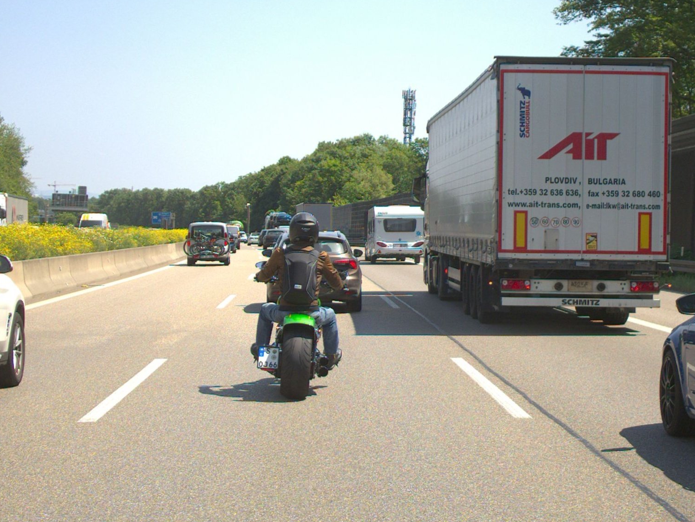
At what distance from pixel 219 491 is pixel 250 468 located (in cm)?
90

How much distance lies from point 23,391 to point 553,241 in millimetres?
9928

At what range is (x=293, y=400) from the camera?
43.7ft

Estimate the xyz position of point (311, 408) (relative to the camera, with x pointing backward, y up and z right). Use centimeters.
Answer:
(-1336, -124, -30)

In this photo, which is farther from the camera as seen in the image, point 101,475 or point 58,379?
point 58,379

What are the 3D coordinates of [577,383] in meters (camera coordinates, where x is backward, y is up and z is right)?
(-15.99, -1.22, 2.33)

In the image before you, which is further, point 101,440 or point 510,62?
point 510,62

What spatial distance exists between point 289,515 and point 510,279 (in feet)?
54.6

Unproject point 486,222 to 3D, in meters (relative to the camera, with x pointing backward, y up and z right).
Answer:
(-26.32, 0.64, 2.32)

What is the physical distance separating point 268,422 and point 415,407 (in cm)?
153

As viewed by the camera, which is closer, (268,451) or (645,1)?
(268,451)

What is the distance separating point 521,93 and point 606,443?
11576 millimetres

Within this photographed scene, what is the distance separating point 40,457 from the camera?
10621mm

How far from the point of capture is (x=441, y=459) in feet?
34.9

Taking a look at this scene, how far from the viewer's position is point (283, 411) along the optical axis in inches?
520

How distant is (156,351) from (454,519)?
38.1 ft

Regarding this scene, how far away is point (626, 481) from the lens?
9.82m

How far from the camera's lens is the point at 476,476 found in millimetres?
9909

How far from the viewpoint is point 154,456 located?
10717 millimetres

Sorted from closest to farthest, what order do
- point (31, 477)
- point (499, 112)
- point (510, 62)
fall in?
point (31, 477)
point (510, 62)
point (499, 112)

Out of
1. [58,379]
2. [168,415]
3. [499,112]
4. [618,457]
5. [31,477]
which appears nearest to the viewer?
[31,477]

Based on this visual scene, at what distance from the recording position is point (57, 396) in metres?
14.4

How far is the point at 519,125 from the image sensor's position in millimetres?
22688
